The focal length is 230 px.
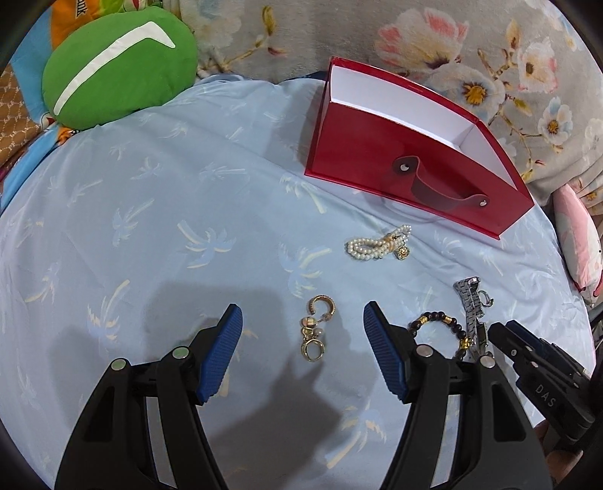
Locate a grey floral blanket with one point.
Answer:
(452, 45)

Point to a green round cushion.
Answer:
(117, 64)

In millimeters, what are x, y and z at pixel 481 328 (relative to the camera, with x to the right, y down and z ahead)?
(170, 79, 159)

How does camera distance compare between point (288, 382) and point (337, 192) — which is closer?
point (288, 382)

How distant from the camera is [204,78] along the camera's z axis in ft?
1.305

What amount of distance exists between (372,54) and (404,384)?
527 millimetres

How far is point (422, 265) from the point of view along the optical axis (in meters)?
0.199

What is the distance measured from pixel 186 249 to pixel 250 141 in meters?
0.176

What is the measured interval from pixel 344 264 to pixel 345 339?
0.061 meters

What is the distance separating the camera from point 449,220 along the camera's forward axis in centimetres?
25.9

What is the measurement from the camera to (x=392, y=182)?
242mm

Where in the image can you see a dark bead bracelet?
(441, 324)

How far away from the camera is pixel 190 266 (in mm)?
153

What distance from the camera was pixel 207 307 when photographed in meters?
0.138

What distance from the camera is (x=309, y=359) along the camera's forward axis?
131 mm

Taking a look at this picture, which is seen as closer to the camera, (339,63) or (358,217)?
(358,217)

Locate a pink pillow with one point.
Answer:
[577, 234]

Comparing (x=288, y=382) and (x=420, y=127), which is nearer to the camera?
(x=288, y=382)

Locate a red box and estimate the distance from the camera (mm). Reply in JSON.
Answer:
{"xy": [377, 158], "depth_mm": 220}

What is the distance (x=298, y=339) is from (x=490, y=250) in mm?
294

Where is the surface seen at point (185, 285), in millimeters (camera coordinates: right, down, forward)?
(-79, 28, 143)

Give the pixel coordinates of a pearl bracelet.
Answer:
(379, 245)

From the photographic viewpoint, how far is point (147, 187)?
0.189m
